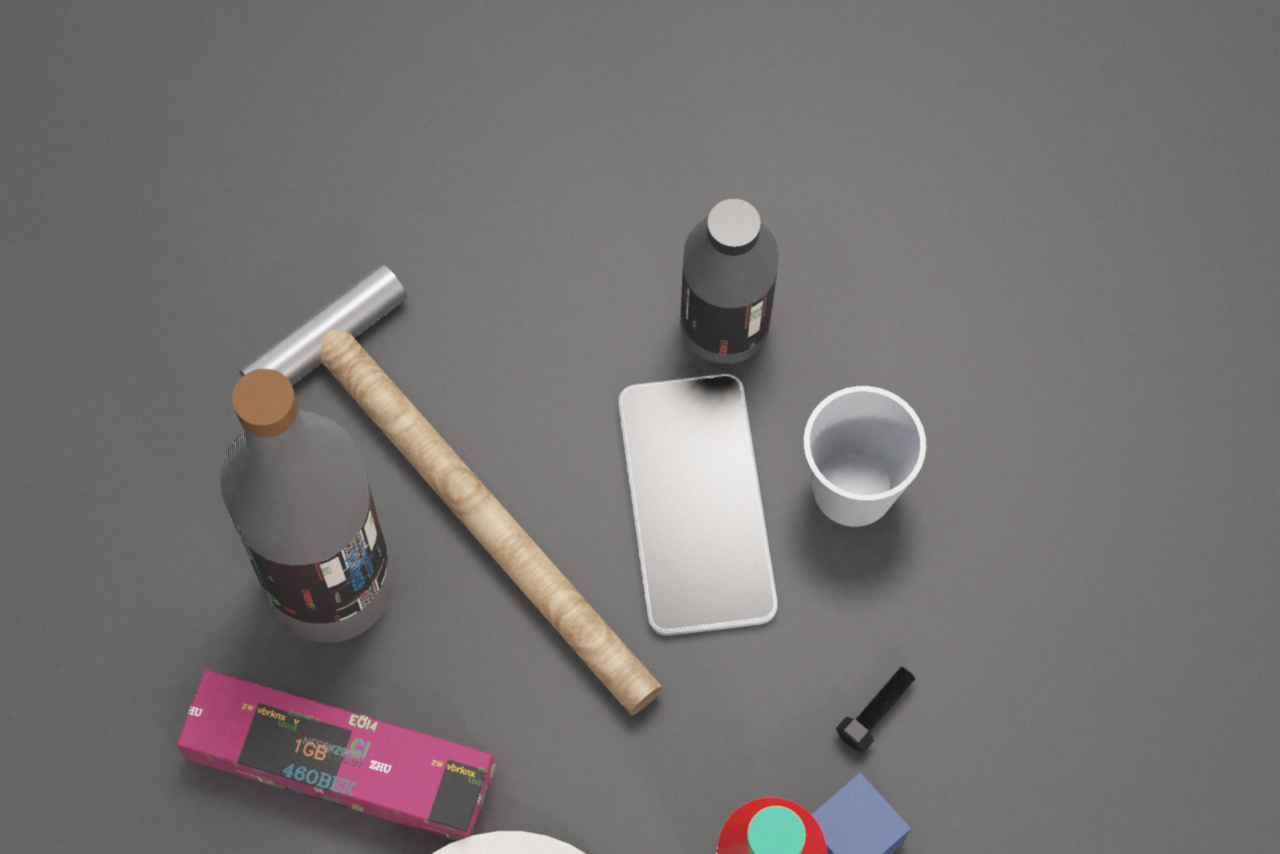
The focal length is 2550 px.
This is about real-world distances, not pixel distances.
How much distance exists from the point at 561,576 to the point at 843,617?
0.559ft

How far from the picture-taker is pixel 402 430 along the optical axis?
1.539 metres

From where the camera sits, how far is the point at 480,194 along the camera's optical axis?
1623 millimetres

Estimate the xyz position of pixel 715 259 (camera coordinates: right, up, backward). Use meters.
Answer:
(0.044, 0.097, -1.473)

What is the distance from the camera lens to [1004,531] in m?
1.544

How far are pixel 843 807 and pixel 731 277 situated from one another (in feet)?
1.016

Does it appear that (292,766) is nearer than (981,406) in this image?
Yes

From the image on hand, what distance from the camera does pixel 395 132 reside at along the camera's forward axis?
1638mm

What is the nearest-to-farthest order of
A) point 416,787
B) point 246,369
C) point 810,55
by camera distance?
point 416,787
point 246,369
point 810,55

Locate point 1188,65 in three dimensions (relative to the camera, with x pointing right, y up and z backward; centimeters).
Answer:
(35.6, 23.5, -165.8)

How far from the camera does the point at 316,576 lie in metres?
1.398

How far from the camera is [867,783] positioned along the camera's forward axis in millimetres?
1445

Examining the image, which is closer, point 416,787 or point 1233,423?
point 416,787

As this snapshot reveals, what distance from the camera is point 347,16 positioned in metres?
1.668

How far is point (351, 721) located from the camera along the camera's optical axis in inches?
57.60

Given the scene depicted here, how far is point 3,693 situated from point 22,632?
3.8 centimetres

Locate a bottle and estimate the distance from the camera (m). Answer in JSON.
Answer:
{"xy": [305, 513], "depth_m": 1.329}

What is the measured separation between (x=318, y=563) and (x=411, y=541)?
0.165 m

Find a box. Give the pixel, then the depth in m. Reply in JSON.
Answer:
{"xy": [337, 756], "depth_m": 1.456}
